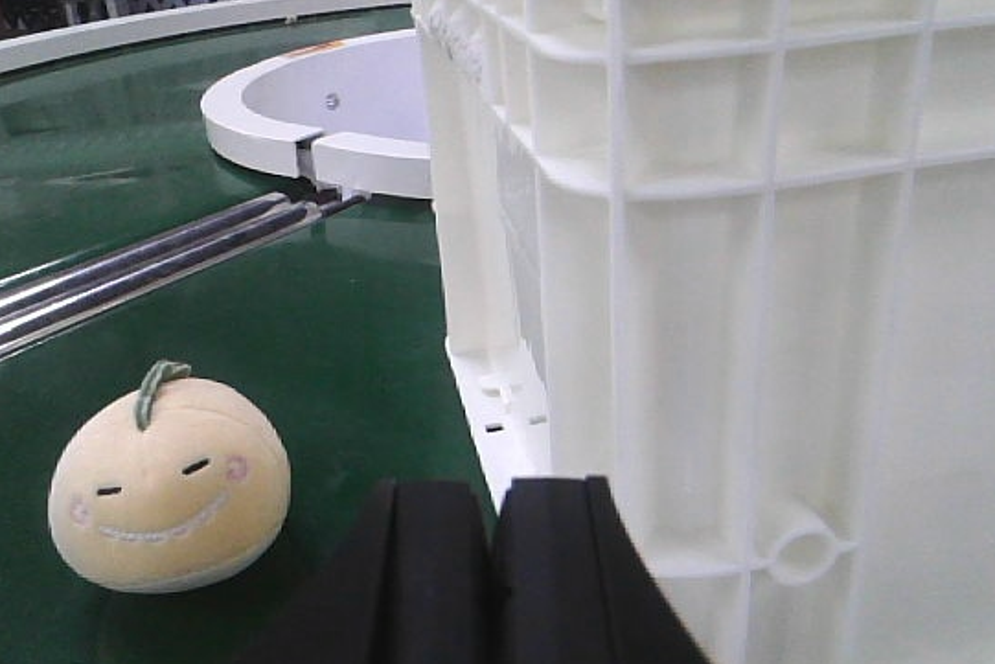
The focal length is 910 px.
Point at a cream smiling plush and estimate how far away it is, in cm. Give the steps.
Position in the image: (170, 490)
Endpoints: (100, 410), (236, 573)
Apparent size = sqrt((236 - 100)^2 + (573 - 410)^2) = 212 px
Physical size: about 7.3 cm
Depth = focal length * physical size / apparent size = 910 * 7.3 / 212 = 31.3 cm
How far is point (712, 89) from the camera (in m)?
0.17
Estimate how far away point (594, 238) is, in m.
0.19
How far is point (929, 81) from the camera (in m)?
0.18
